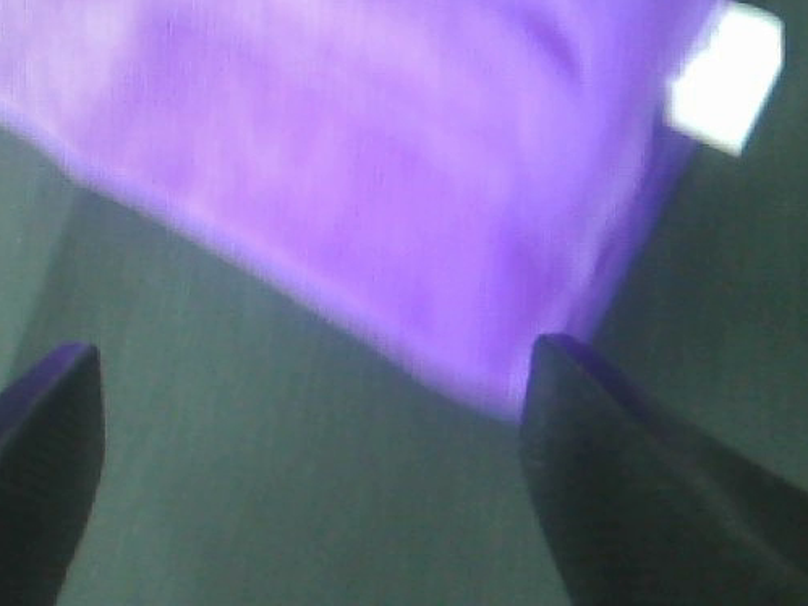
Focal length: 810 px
Estimate the distance from the camera to the white tag near <719, 91>.
approx. 205 millimetres
Estimate the physical length of the white tag near <719, 91> from the picture.
approx. 34 millimetres
